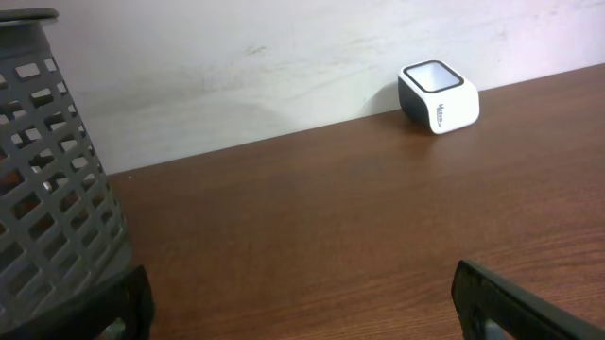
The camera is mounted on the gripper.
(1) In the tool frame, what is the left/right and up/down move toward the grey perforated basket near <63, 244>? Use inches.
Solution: left 9 in, down 5 in
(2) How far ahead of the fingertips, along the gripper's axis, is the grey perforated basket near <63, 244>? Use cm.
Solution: around 16 cm
